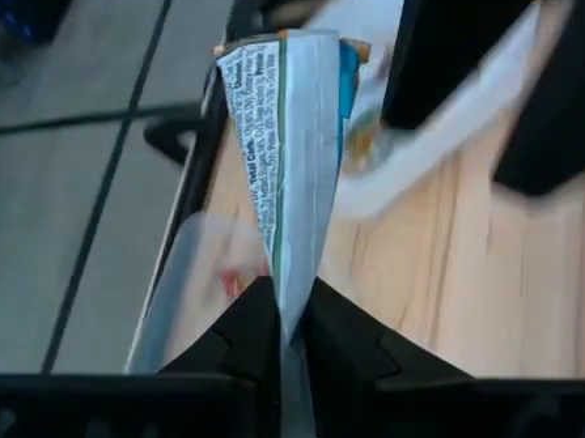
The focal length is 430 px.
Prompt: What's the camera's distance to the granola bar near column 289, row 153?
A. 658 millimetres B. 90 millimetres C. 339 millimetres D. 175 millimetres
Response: B

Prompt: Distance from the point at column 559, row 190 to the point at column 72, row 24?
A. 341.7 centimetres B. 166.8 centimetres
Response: A

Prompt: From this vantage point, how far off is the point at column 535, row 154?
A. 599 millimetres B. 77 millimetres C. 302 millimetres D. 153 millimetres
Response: B

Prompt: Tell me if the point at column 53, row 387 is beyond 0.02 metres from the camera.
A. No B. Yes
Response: B

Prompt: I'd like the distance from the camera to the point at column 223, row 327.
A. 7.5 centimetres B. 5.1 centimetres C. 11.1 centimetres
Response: A

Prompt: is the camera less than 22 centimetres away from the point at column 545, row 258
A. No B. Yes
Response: A

